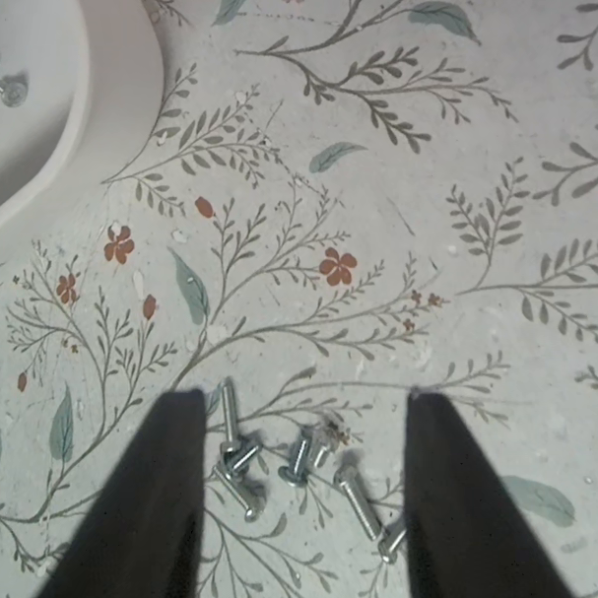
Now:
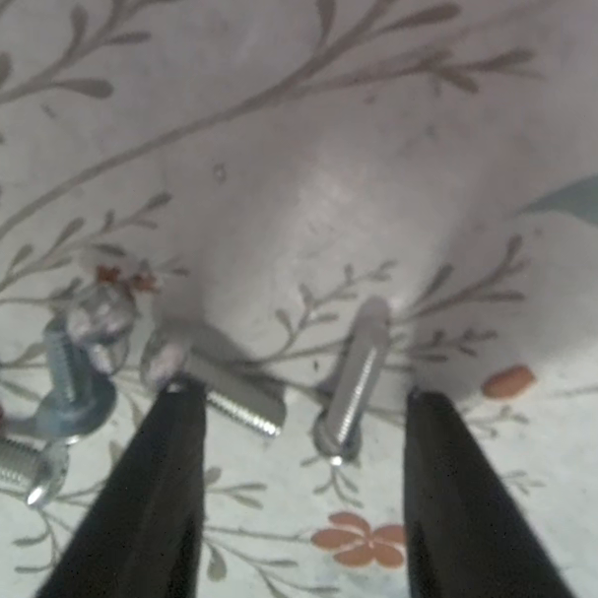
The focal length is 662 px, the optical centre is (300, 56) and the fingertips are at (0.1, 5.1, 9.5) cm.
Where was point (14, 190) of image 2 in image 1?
[319, 375]
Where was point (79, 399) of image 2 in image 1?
[297, 475]
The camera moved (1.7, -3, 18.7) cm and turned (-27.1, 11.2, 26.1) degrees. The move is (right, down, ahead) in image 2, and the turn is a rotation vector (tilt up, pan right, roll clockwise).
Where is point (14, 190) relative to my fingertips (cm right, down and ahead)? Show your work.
In image 1: (319, 375)
Lens distortion: small, but non-square pixels can throw off triangulation
Depth by eye ≈ 9.1 cm
Right of the camera = (x - centre x) · depth / focal length = (14 - 300) · 9.1 / 662 = -3.9 cm
Down from the camera = (y - centre y) · depth / focal length = (190 - 56) · 9.1 / 662 = 1.8 cm
From the fingertips = (right, down, depth) - fingertips = (-3.9, 1.8, 9.1) - (0.1, 5.1, 9.5) = (-4.0, -3.3, -0.4) cm
Would the fingertips close on that exact spot? no
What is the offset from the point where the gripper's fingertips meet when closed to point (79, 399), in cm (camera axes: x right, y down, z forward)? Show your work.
In image 1: (297, 475)
Lens distortion: small, but non-square pixels can throw off triangulation
Depth by eye ≈ 10.0 cm
Right of the camera ≈ -3.3 cm
Down from the camera ≈ 4.8 cm
From the fingertips = (right, down, depth) - fingertips = (-3.3, 4.8, 10.0) - (0.1, 5.1, 9.5) = (-3.4, -0.3, 0.5) cm
Would the fingertips close on that exact spot? maybe
